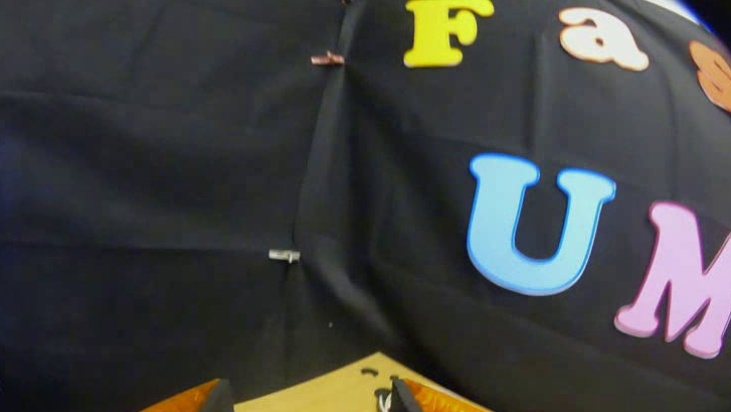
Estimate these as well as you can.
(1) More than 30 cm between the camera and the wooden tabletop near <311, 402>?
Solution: Yes.
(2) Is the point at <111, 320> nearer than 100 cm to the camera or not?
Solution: Yes.
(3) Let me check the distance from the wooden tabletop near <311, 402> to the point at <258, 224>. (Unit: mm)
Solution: That's roughly 545 mm.
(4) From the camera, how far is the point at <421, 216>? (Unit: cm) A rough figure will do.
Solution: Roughly 81 cm.
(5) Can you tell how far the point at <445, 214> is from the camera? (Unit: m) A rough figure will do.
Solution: Its depth is about 0.77 m.
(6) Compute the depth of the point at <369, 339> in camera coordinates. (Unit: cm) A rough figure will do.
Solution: I'd estimate 87 cm.
